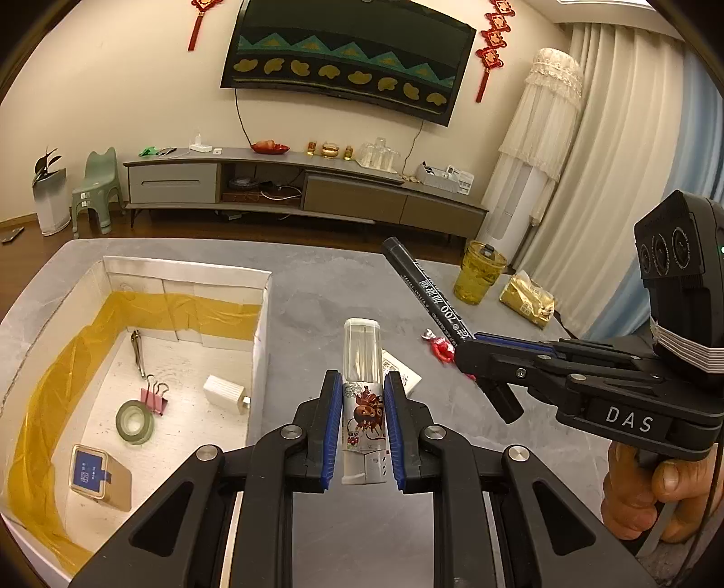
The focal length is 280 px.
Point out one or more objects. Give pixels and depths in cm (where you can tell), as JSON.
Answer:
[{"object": "white adapter", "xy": [225, 392], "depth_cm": 24.5}, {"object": "tape roll", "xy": [132, 422]}, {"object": "clear-capped tube", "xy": [362, 362]}, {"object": "tabletop", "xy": [326, 290], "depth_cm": 47.0}, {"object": "pink binder clip", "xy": [153, 398], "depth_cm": 22.5}, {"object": "blue-labelled card box", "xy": [97, 475]}]

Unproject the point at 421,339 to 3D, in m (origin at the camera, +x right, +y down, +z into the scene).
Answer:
(0.094, 0.052, 0.427)

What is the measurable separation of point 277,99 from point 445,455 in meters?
1.837

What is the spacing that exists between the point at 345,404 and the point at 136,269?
279mm

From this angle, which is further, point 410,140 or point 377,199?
point 410,140

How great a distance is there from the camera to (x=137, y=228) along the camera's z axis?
4.228ft

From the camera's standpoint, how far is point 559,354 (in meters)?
0.122

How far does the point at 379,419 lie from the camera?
11.2 centimetres

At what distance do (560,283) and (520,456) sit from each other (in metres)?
2.001

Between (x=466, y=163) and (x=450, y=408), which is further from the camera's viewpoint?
(x=466, y=163)

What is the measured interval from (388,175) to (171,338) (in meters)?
1.473

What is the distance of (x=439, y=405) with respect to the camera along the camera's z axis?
0.335m

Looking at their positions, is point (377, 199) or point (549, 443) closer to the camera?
point (549, 443)

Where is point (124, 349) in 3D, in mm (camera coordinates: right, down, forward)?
(-314, 56, 264)

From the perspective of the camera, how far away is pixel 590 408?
0.072 m

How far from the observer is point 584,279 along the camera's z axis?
53.60 inches

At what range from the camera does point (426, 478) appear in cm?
6.5

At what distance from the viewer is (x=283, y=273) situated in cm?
47.7
